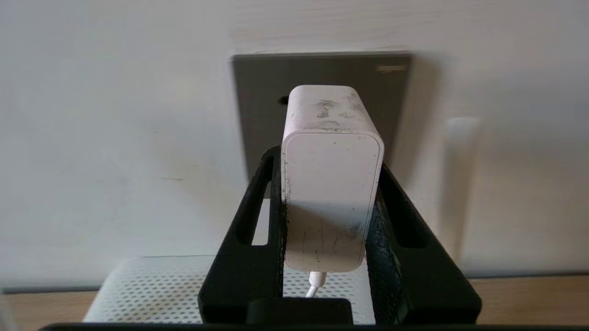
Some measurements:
(1) If someone said the dark grey wall socket is farther from the camera than the white adapter, would they be right or wrong?
Solution: right
(2) Treating the picture as a map oriented with south at the top, which is further south: the white adapter or the dark grey wall socket?
Solution: the dark grey wall socket
